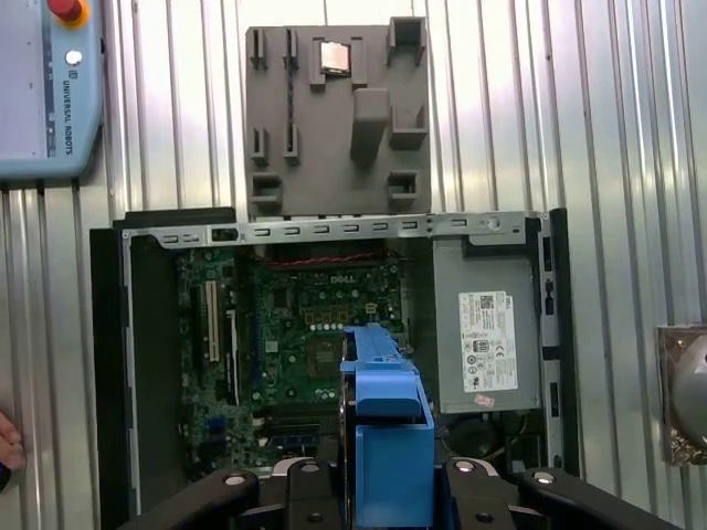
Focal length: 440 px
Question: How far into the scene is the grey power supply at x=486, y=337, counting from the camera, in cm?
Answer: It's 34.3 cm away.

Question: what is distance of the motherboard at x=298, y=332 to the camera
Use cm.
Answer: Maybe 47.9 cm.

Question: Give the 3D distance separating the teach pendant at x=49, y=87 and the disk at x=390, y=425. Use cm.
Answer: Roughly 53.9 cm.

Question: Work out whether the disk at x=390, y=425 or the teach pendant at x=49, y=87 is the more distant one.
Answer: I think the teach pendant.

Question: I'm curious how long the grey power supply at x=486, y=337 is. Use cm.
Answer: I make the grey power supply at x=486, y=337 about 11.9 cm.

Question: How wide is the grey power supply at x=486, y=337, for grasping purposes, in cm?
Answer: Maybe 7.8 cm.

